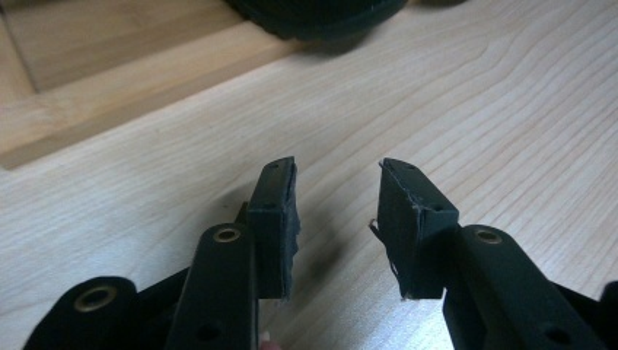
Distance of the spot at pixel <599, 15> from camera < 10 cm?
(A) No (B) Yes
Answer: A
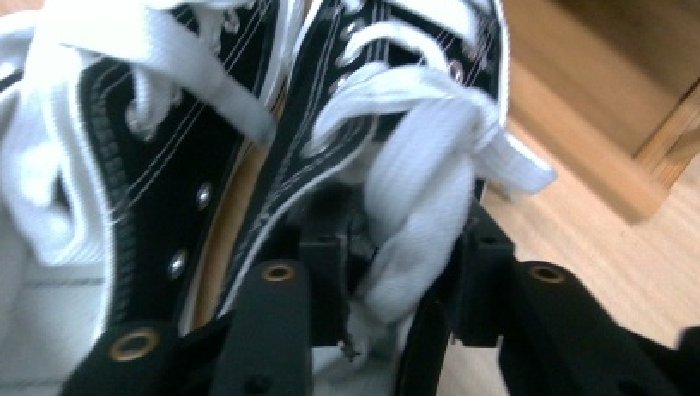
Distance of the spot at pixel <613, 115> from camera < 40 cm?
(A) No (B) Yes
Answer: B
